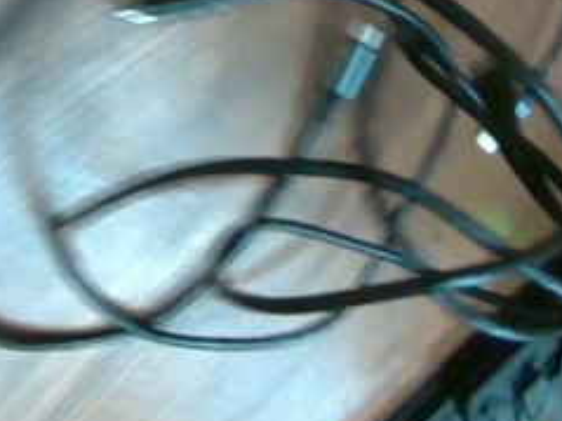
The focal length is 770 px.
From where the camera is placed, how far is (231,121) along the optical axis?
26.8 centimetres

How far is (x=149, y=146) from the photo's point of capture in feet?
0.832

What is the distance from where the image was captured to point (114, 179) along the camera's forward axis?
0.252 m

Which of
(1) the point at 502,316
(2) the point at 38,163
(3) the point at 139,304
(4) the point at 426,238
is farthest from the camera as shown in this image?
(1) the point at 502,316

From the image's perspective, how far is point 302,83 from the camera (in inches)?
10.93

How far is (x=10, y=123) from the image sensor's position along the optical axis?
22.1 cm

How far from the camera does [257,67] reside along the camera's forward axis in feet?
0.861

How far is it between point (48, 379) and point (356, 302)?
0.142m

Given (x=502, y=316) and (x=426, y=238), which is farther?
(x=502, y=316)

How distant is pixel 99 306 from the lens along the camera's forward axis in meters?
0.275

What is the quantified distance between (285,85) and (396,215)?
0.329 ft

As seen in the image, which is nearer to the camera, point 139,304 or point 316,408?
point 139,304

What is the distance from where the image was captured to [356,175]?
313 mm

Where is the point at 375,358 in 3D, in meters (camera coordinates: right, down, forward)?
(0.047, 0.074, 0.400)

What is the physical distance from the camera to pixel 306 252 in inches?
12.91

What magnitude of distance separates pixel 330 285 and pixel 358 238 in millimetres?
25

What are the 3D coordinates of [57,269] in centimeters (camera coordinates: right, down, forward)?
(-7.5, 1.9, 25.8)

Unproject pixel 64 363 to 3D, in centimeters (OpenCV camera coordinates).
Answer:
(-7.9, 5.5, 28.2)

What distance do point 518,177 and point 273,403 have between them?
164mm

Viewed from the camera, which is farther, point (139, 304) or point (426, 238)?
point (426, 238)

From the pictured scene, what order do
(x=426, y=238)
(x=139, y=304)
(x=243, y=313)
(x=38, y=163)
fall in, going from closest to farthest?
(x=38, y=163), (x=139, y=304), (x=243, y=313), (x=426, y=238)

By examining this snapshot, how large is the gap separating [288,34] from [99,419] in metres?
0.167

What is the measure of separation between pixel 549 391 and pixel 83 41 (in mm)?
361
